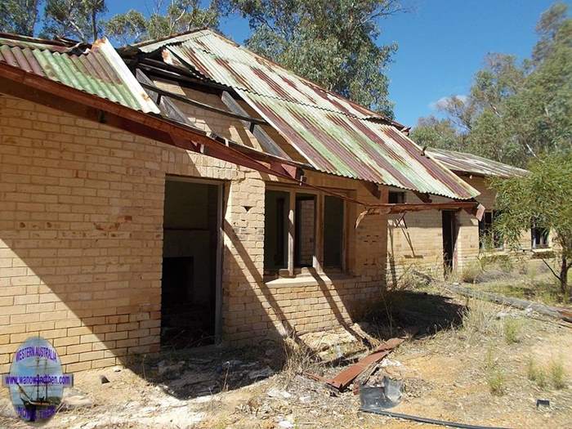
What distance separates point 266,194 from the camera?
28.1ft

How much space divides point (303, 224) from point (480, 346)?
3459 millimetres

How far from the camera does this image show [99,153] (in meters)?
4.72

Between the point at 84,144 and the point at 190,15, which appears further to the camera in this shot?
the point at 190,15

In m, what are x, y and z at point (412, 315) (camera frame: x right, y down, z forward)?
(2.38, 1.90, 7.87)

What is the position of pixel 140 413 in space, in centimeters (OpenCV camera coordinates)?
(-132, 180, 377)

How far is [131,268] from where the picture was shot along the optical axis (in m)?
4.86

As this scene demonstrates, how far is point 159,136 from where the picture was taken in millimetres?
3537

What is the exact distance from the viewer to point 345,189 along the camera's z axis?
7.09 metres

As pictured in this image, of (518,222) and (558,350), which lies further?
(518,222)

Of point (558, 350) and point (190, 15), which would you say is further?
point (190, 15)

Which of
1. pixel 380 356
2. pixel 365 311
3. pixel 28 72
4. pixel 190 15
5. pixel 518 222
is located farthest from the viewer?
pixel 190 15

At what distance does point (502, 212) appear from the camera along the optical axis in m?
10.0

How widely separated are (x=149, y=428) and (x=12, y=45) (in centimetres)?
363

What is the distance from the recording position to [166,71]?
18.1ft

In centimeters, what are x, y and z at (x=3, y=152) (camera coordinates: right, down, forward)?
(-281, -62, 415)

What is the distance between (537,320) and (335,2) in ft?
51.9

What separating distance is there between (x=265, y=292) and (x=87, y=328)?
2.39 meters

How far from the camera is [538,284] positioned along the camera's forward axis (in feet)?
36.5

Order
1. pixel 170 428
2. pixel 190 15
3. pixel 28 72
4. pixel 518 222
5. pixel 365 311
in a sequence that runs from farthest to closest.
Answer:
pixel 190 15
pixel 518 222
pixel 365 311
pixel 170 428
pixel 28 72

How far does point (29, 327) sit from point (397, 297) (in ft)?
20.4

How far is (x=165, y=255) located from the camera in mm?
9008

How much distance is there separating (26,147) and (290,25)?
60.1 feet
